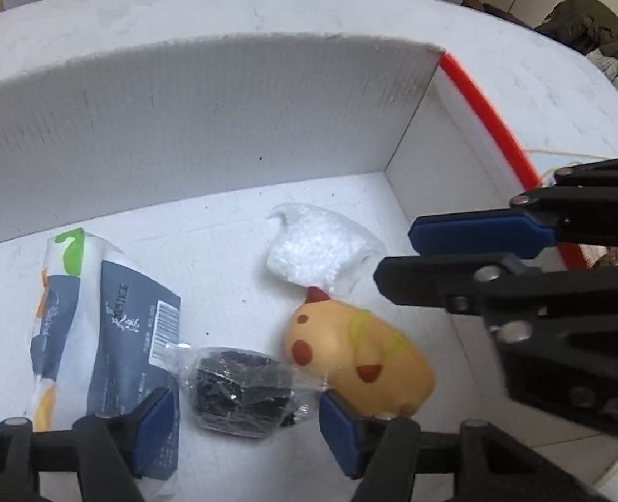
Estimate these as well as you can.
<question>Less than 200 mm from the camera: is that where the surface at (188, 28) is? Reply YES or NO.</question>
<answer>NO</answer>
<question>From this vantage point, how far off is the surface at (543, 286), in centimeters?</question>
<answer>Around 9.1 cm</answer>
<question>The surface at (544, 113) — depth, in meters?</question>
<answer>Around 0.410 m</answer>
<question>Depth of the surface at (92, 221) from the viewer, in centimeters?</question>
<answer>Around 21.6 cm</answer>
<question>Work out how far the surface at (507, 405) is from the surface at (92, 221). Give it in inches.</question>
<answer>Around 10.0 in</answer>
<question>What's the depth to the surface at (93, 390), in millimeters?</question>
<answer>Around 126 mm</answer>
